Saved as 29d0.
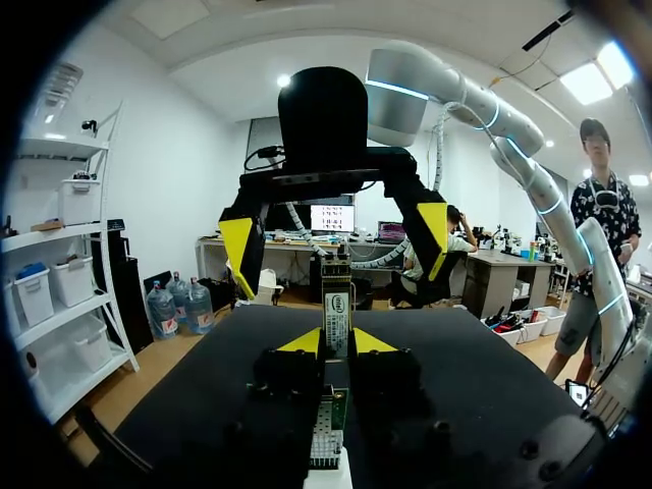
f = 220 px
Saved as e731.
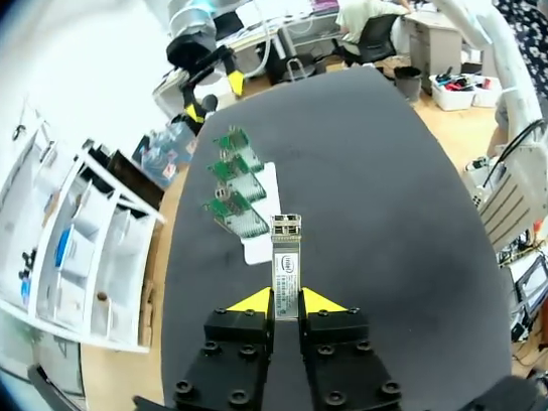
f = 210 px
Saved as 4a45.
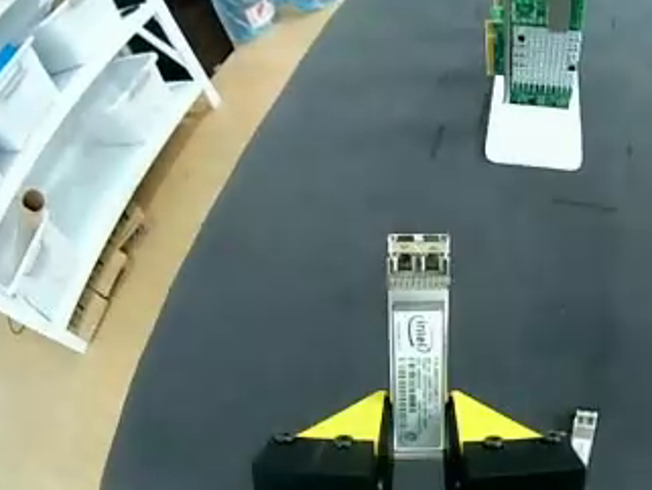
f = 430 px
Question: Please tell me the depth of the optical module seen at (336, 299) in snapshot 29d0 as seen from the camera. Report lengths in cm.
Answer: 10.9 cm

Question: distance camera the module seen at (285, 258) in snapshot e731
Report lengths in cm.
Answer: 10.1 cm

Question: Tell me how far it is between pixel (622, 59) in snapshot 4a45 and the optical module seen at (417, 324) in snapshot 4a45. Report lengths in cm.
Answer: 40.9 cm

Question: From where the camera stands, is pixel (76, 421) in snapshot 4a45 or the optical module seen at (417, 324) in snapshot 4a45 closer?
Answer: the optical module seen at (417, 324) in snapshot 4a45

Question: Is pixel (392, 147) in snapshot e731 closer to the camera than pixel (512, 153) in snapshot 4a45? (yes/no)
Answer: no

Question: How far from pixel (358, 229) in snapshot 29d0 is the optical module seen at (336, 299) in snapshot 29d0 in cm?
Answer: 286.3 cm

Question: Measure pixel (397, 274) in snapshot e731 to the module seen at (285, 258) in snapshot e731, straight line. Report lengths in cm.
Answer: 26.0 cm

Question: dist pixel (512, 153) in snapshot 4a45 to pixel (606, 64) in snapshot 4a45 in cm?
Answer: 16.8 cm

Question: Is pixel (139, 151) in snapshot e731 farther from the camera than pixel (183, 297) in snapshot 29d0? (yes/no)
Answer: yes

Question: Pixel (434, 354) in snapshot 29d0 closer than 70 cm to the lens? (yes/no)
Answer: yes

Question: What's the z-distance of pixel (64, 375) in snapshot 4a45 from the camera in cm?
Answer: 135.4 cm

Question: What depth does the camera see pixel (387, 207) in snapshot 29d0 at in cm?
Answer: 286.1 cm

